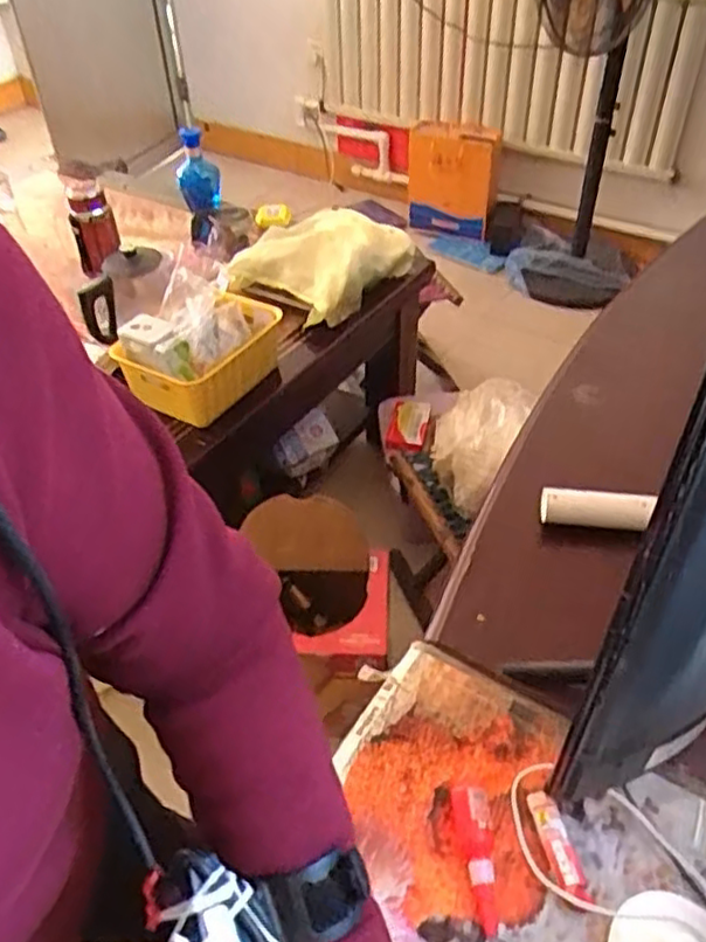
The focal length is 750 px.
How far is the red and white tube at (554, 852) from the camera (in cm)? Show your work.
Opposite edges: (539, 790), (576, 896)
Actual size ≈ 8.0 cm
Size in pixels = √((576 − 539)² + (896 − 790)²) = 112 px
Depth = focal length × actual size ÷ size in pixels = 750 × 8.0 ÷ 112 = 53.6 cm
